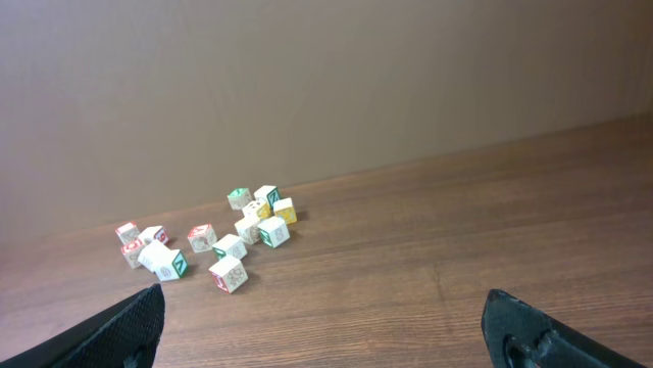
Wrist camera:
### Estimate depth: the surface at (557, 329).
Somewhere near 68 millimeters.

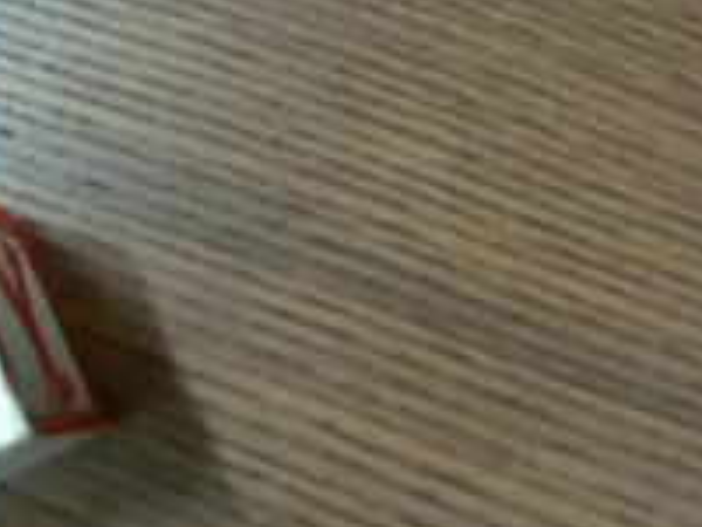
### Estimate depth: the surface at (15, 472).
Somewhere near 128 millimeters.

